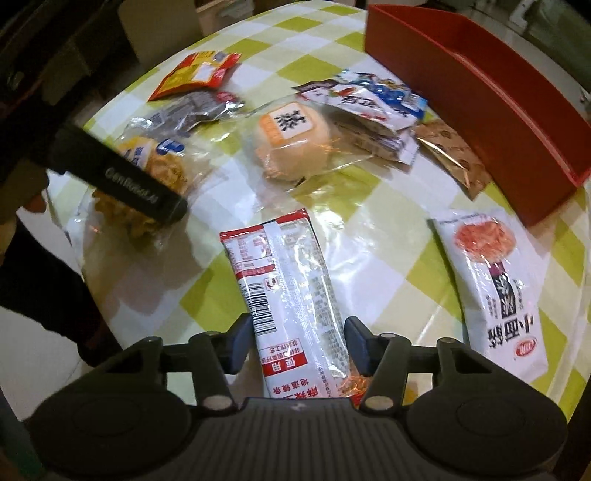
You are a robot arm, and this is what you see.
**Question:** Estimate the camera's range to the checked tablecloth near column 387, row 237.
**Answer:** Roughly 18.1 centimetres.

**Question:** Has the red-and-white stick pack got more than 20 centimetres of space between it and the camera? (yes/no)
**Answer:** No.

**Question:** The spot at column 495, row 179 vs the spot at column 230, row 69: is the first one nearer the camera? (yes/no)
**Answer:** Yes.

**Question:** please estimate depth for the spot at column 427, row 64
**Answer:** Roughly 19.4 centimetres.

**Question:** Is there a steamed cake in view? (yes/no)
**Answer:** Yes.

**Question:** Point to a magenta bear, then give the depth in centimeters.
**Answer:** The camera can't see the magenta bear from here.

